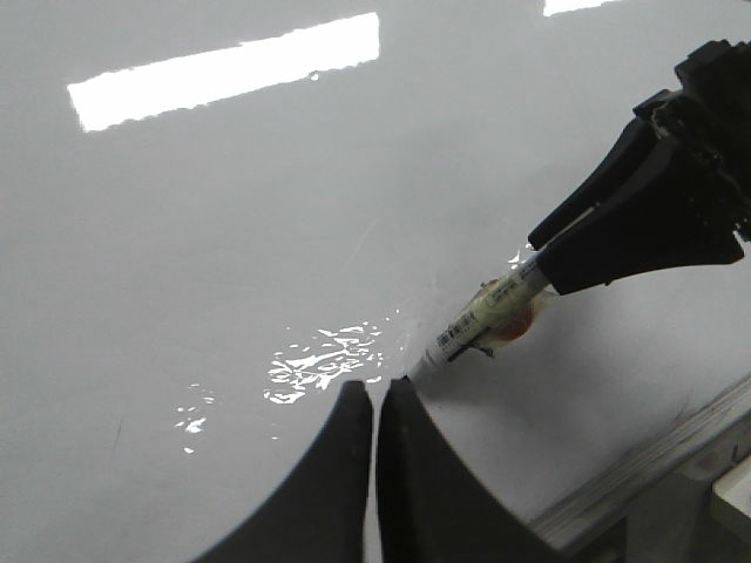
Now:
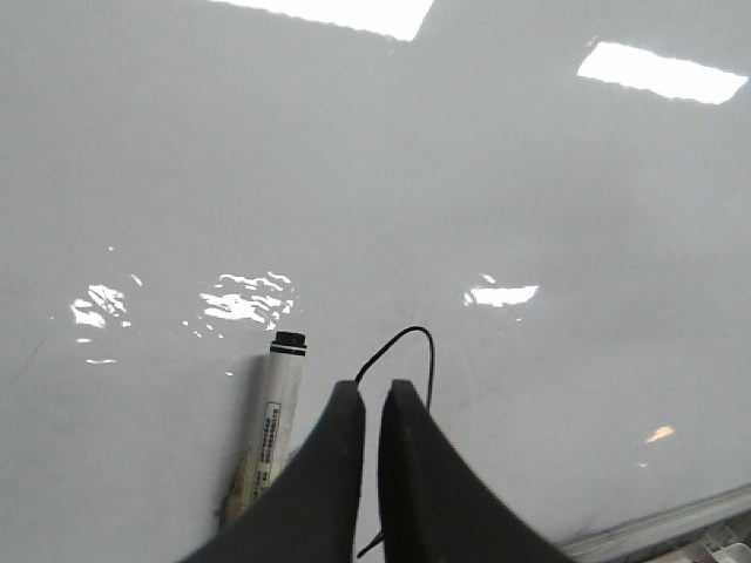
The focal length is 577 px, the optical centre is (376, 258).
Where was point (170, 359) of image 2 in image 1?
[230, 394]
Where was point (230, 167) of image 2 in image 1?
[216, 220]
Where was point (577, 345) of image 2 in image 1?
hidden
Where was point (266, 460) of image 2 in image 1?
hidden
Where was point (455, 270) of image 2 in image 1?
[449, 227]
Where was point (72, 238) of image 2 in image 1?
[113, 327]
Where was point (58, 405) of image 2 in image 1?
[154, 464]
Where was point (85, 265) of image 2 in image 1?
[131, 345]
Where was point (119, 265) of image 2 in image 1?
[158, 334]
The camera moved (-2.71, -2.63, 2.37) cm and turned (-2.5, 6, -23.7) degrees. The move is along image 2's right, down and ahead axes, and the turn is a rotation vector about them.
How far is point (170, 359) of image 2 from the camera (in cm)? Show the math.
Same point in image 1: (230, 394)
Lens distortion: small
Corrected for the turn = (230, 394) rotated by (2.5, -6, 23.7) degrees = (127, 288)
Disparity in y = 288 − 359 = -71 px
Pixels from centre = 288 − 258 = 30 px
Depth = (focal length × move down − pixels from centre × move ahead) ÷ disparity = (577 × (-2.63) − 30 × 2.37) ÷ (-71) = (-1517.51 − 71.1) ÷ (-71) = -1588.61 ÷ (-71) = 22.4 cm
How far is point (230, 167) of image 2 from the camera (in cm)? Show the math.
Same point in image 1: (216, 220)
Lens distortion: small
Corrected for the turn = (216, 220) rotated by (2.5, -6, 23.7) degrees = (185, 117)
Disparity in y = 117 − 167 = -50 px
Pixels from centre = 117 − 258 = -141 px
Depth = (focal length × move down − pixels from centre × move ahead) ÷ disparity = (577 × (-2.63) − (-141) × 2.37) ÷ (-50) = (-1517.51 − (-334.17)) ÷ (-50) = -1183.34 ÷ (-50) = 23.7 cm
